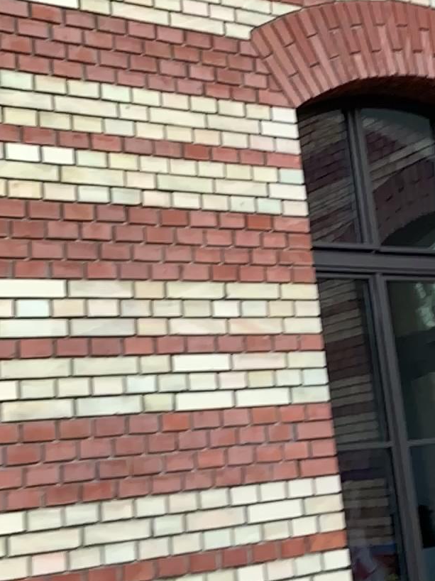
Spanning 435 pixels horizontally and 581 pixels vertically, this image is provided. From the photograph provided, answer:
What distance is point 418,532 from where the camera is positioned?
16.2ft

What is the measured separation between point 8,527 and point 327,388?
144cm

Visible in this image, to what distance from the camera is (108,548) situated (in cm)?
394

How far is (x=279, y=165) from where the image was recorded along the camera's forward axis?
15.3ft

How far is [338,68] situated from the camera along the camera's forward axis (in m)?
4.87

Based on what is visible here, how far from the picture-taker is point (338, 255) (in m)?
4.77

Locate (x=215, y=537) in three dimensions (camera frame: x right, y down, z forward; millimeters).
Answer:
(-3, 887, 4138)

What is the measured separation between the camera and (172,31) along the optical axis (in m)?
4.52

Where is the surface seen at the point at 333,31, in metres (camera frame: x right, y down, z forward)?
(0.50, -1.14, 4.89)

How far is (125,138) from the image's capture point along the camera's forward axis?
430 centimetres

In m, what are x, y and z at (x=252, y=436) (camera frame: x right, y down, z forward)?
(0.14, 0.55, 4.32)

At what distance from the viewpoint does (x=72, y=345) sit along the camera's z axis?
4.01 meters

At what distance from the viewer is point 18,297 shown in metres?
3.95
